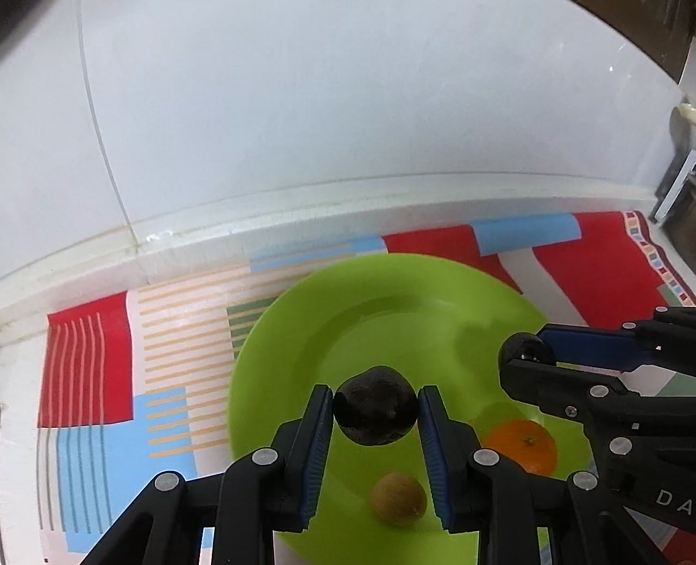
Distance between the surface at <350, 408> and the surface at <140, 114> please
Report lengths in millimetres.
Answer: 197 mm
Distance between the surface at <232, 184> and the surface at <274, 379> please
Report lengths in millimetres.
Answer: 132 mm
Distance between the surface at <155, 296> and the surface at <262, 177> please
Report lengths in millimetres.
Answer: 115 mm
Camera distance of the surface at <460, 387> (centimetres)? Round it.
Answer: 19 cm
